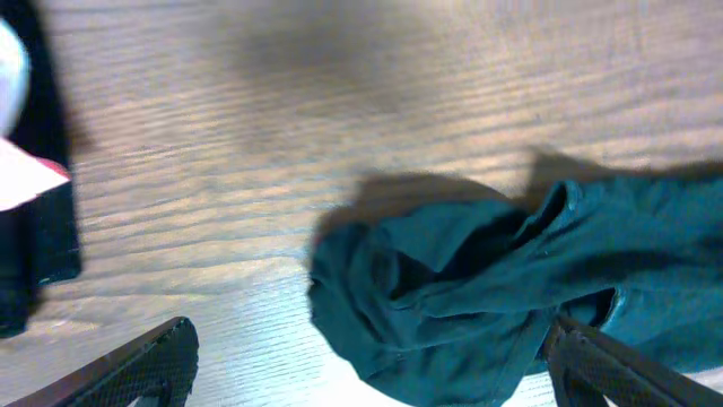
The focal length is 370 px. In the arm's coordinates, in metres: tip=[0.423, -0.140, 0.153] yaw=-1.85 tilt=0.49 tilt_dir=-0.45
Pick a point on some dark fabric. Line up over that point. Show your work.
Dark fabric: at (445, 283)
Where the gripper would land: (343, 259)
Offset right in the image ≈ 0.069 m
Offset up in the image ≈ -0.015 m
Image right, in the arm's axes = (cos(yaw), sin(yaw)) = (cos(-1.85), sin(-1.85)) = (-0.276, -0.961)
Image up, in the arm's axes = (-sin(yaw), cos(yaw)) = (0.961, -0.276)
Move = offset right · image right + offset up · image up = 0.069 · (-0.276, -0.961) + (-0.015) · (0.961, -0.276) = (-0.033, -0.062) m
Goal = tip + move = (0.423, -0.140) + (-0.033, -0.062) = (0.390, -0.202) m
Distance to move = √((-0.033)² + (-0.062)²) = 0.070 m
Lined up before moving (within 0.02 m)? 0.070 ≥ 0.02, so no
